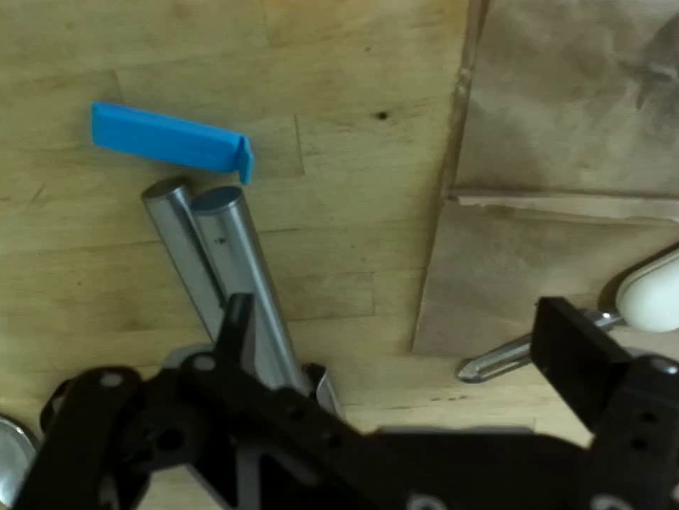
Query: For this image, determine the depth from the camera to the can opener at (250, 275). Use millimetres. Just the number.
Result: 183
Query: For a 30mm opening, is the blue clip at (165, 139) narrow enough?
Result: yes
